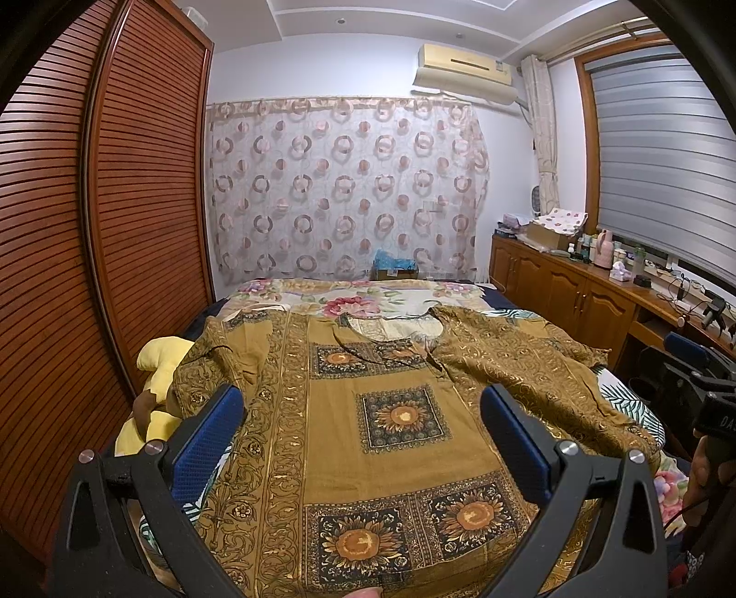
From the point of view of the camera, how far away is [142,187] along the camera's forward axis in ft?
2.224

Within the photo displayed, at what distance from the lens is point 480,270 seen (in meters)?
2.276

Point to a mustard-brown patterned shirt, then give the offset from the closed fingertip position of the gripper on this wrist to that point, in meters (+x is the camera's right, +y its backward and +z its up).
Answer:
[377,442], offset (0.019, -0.150, -0.106)

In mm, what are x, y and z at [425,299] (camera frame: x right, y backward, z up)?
(304, -1306, 49)

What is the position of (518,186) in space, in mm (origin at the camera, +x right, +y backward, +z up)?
(1360, -2010, 1063)

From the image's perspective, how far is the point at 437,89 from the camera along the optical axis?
65.05 inches

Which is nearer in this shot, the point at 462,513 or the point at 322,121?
the point at 462,513

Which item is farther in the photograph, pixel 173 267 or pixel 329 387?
pixel 173 267

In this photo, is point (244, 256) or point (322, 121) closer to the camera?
point (322, 121)

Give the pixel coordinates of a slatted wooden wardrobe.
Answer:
(92, 276)

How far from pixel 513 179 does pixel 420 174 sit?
0.854 m

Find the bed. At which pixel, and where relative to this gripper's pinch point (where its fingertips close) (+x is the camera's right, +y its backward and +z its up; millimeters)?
(350, 295), offset (-47, -1206, 106)

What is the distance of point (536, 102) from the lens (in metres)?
1.455

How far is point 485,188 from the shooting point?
2006 mm

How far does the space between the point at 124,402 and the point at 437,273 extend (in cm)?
218.2

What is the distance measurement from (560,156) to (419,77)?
4.077ft

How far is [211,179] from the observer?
6.125 ft

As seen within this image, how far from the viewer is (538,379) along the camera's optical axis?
347mm

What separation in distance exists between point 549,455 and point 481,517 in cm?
19.9

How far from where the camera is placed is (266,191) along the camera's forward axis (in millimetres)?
1947

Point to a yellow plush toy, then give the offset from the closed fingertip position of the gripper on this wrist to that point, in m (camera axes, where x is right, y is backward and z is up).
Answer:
(157, 368), offset (-0.419, -0.340, -0.086)
